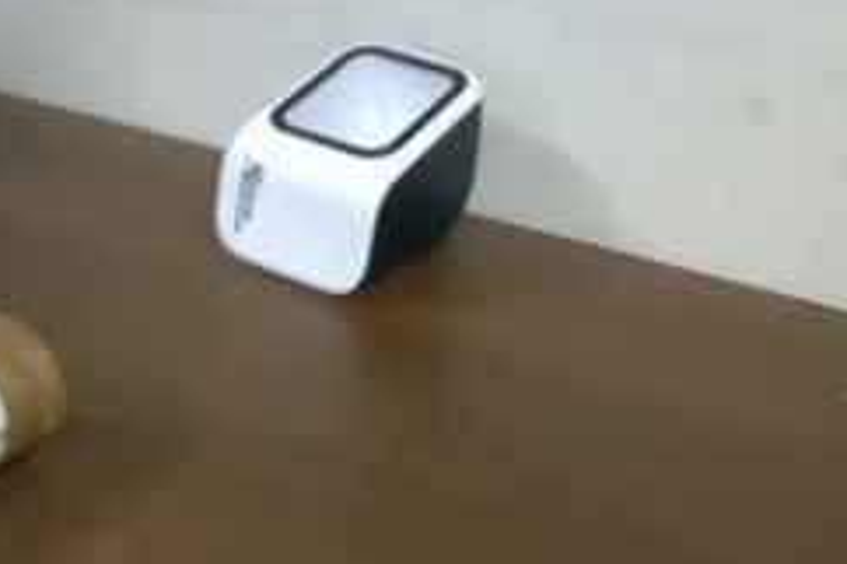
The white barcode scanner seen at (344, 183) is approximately 12 cm in width.
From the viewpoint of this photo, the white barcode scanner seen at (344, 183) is 53 cm away.
